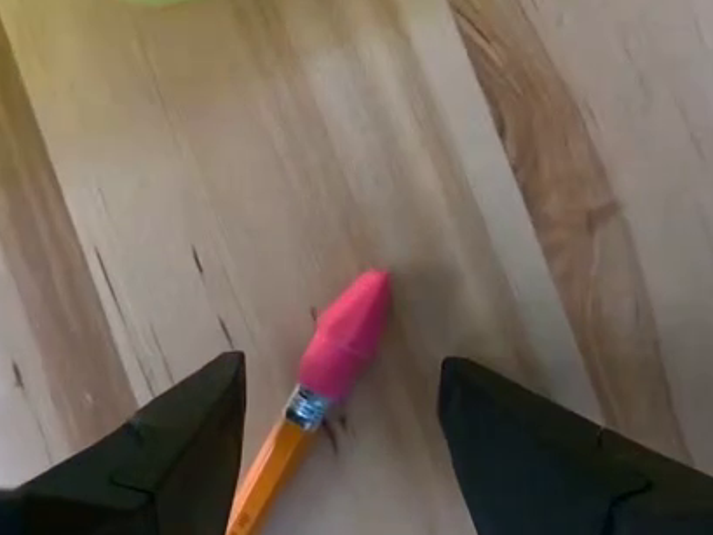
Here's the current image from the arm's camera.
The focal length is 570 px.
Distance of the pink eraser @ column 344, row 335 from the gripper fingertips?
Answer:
14 mm
